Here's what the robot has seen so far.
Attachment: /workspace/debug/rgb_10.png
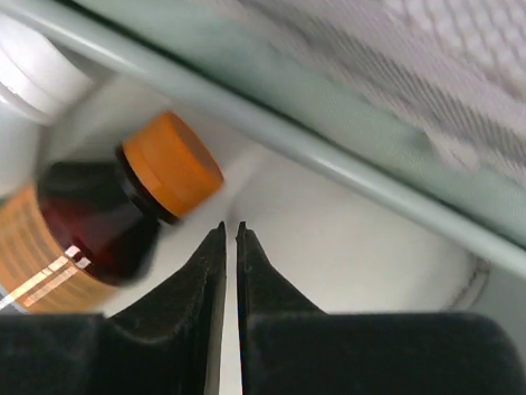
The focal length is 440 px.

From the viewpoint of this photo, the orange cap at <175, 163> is 4.3 in away.
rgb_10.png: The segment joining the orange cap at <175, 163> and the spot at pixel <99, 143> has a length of 2.0 in.
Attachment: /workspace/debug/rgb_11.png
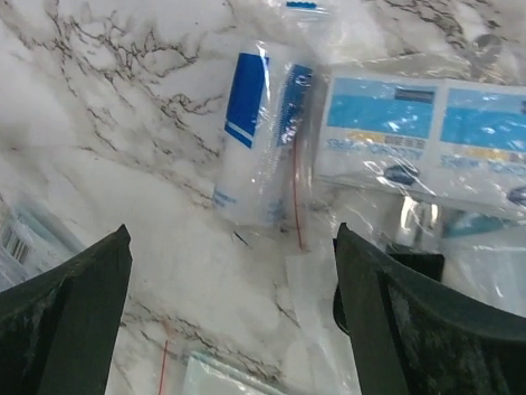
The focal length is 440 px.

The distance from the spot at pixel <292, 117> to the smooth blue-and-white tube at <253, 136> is 0.8 in.
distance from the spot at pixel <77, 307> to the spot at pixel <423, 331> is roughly 3.0 in
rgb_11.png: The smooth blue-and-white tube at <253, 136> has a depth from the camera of 7.6 in.
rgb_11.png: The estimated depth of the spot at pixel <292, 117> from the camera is 7.9 in.
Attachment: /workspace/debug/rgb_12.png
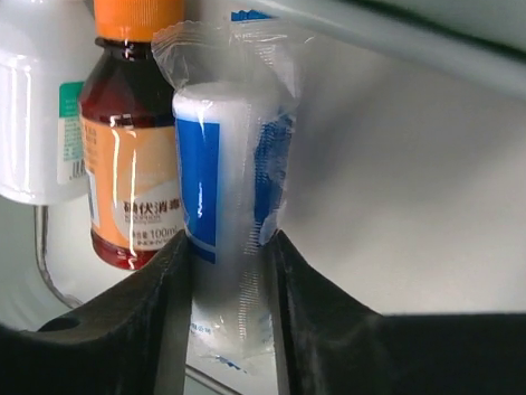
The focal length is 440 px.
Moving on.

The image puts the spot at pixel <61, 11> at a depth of 5.6 in.
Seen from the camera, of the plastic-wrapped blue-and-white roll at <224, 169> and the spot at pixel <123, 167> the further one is the spot at pixel <123, 167>.
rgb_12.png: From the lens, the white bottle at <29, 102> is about 6.0 in away.
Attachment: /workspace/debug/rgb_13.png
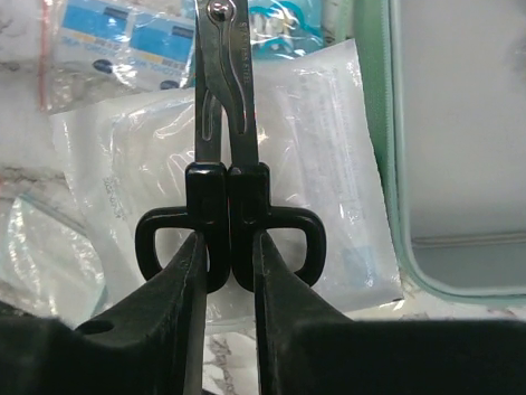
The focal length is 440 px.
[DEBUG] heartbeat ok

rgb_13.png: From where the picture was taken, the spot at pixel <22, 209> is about 12.4 in away.
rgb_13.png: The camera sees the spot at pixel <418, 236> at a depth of 11.8 in.
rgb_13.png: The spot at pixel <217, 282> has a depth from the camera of 5.7 in.
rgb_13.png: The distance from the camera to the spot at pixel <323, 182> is 7.8 in.
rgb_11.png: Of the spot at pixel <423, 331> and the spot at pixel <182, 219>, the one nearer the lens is the spot at pixel <423, 331>.
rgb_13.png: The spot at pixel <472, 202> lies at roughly 11.6 in from the camera.
